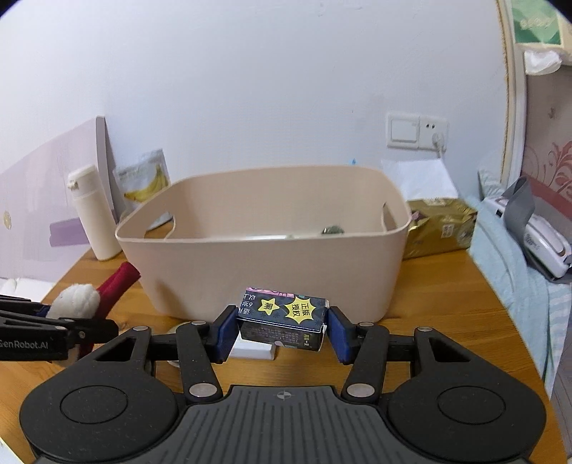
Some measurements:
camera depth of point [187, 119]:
589 mm.
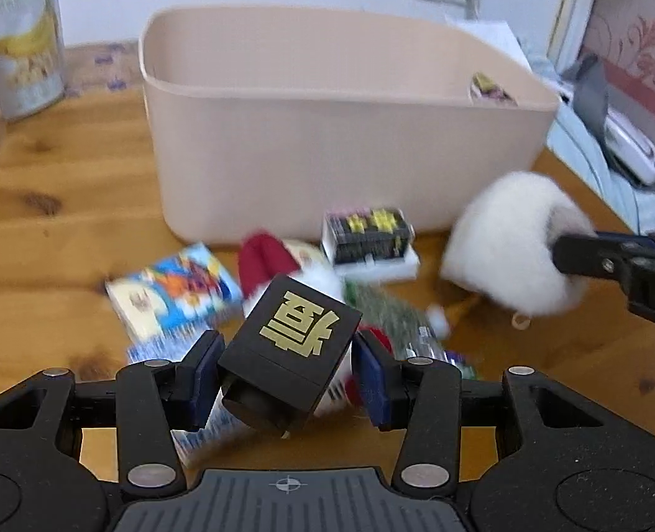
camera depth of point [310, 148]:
241 mm.
